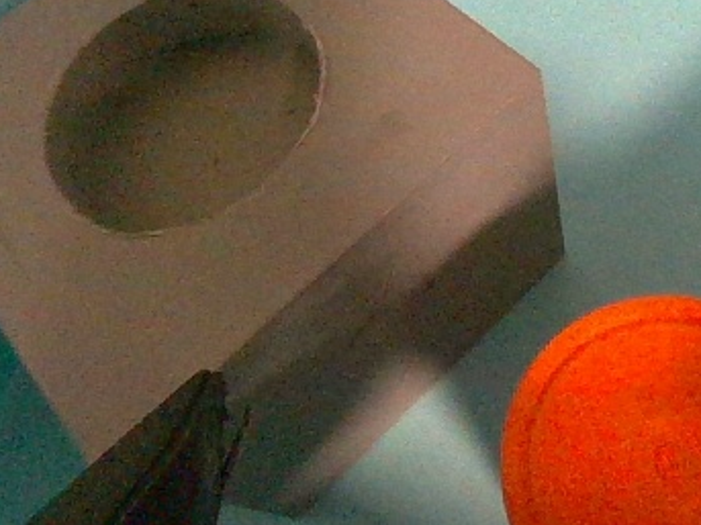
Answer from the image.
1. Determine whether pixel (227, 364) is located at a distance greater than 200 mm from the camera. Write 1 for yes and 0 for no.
0
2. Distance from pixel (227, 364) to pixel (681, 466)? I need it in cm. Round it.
Approximately 6 cm.
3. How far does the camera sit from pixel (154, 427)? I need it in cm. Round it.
Approximately 9 cm.
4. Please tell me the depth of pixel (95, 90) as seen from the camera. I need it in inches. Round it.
Approximately 6 in.
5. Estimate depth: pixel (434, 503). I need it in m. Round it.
Approximately 0.18 m.
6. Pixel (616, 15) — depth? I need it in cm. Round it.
Approximately 21 cm.
